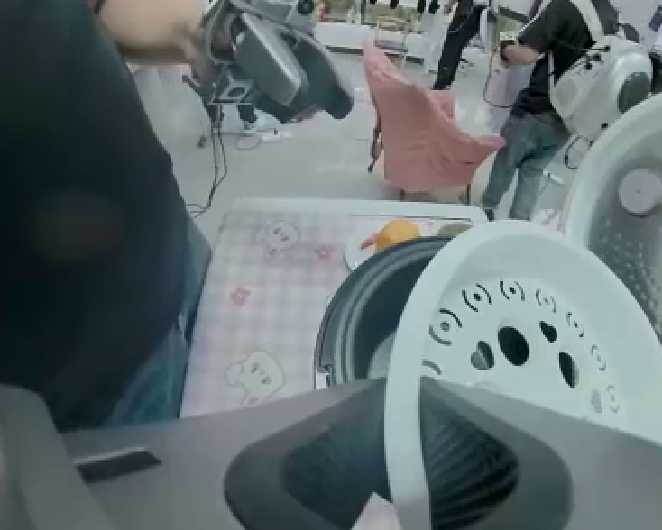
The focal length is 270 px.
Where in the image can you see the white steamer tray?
(542, 330)

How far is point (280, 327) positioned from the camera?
1.522 ft

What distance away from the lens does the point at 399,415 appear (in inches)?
3.78

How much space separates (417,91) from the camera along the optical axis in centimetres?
89.7

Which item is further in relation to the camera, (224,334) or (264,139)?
(264,139)

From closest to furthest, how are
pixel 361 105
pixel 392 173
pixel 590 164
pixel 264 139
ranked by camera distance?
pixel 590 164, pixel 392 173, pixel 264 139, pixel 361 105

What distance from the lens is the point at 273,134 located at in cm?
220.8

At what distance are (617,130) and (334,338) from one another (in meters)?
0.32

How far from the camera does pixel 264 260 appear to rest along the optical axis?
0.54 metres

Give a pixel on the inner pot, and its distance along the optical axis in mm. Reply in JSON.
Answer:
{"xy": [368, 296], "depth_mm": 243}

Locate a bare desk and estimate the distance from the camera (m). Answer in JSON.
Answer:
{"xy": [260, 316], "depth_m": 0.475}

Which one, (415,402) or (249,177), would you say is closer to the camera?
(415,402)

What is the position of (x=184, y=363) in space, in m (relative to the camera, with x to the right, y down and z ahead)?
(-0.240, 0.156, 0.432)

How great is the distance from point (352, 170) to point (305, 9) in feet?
5.91

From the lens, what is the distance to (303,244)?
0.55 m

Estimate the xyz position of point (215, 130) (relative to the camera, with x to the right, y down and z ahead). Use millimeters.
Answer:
(-1037, -1117, 2231)

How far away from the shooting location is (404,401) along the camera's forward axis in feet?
0.32

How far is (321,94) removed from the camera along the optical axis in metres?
0.23

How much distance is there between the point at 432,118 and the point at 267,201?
800 millimetres

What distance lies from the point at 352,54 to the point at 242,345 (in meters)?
4.37
